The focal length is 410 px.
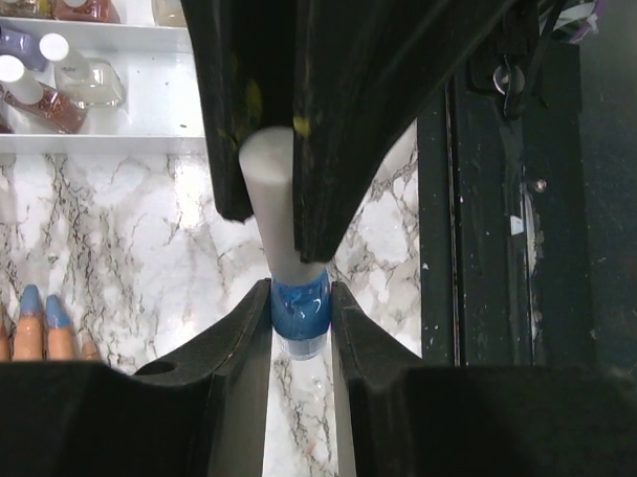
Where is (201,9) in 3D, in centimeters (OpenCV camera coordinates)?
(-1.9, -3.6, 6.5)

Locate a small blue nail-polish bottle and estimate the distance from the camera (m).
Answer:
(299, 316), 0.122 m

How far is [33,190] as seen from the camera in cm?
28.8

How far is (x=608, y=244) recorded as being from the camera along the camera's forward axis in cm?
36.8

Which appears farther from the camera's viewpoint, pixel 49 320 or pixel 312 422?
pixel 312 422

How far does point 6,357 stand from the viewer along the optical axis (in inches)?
10.34

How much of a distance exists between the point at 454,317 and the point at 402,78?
305mm

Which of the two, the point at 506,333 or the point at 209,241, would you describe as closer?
the point at 209,241

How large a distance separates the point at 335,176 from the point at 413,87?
0.066 ft

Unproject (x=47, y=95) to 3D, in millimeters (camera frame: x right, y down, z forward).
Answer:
(-172, -91, 258)

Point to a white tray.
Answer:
[99, 142]

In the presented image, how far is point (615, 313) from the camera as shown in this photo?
363 millimetres

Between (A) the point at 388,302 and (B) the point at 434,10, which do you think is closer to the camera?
(B) the point at 434,10

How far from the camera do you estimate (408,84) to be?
0.227 ft

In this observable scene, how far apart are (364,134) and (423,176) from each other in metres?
0.29

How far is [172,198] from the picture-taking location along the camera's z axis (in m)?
0.30

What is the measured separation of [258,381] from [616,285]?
38.6 centimetres

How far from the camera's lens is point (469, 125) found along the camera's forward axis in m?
0.36

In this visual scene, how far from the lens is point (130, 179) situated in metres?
0.30
